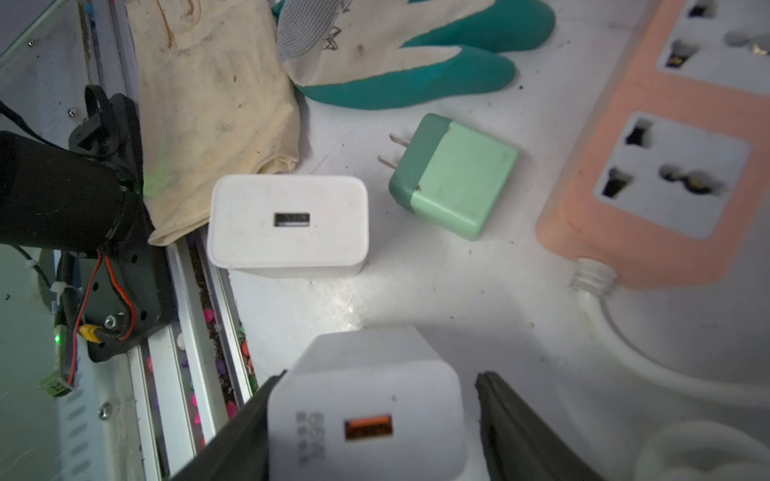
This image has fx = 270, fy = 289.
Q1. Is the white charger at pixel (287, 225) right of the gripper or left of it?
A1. left

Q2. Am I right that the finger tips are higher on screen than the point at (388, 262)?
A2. no

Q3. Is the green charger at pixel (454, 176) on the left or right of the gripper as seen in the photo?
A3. right

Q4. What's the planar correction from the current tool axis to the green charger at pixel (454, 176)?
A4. 3.1cm to the right, then 5.7cm up

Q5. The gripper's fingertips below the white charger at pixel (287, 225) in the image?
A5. yes

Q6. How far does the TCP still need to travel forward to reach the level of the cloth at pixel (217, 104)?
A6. 15.1cm

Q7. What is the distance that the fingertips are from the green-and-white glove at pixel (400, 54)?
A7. 14.4cm

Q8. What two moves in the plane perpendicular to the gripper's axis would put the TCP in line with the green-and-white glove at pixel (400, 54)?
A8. 0.9cm to the right, then 10.3cm up

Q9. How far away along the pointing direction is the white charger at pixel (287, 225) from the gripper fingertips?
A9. 2.3cm

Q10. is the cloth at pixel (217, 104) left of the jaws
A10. yes

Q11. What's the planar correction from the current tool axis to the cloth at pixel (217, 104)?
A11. 12.1cm to the left, then 8.0cm up

